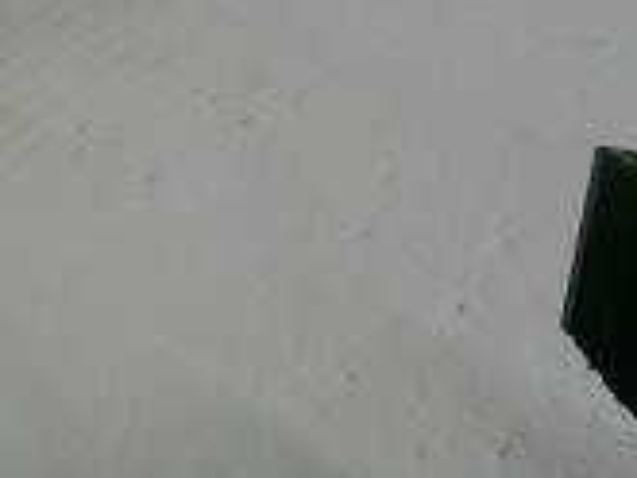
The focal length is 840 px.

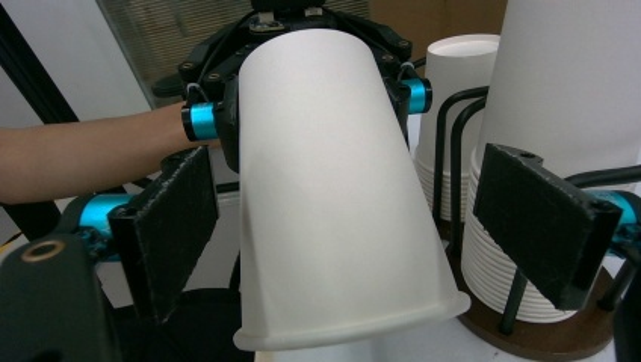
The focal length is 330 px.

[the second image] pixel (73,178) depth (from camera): 31.3 cm.
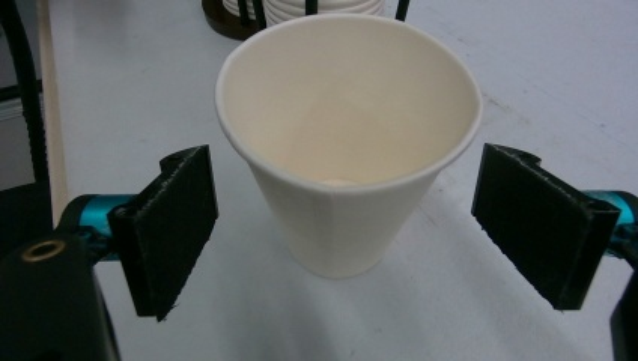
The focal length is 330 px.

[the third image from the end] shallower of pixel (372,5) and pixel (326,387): Pixel (326,387).
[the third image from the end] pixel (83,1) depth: 27.4 cm.
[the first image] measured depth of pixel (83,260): 17.9 cm.
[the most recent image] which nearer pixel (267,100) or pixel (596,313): Pixel (267,100).
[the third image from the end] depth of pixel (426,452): 14.5 cm.
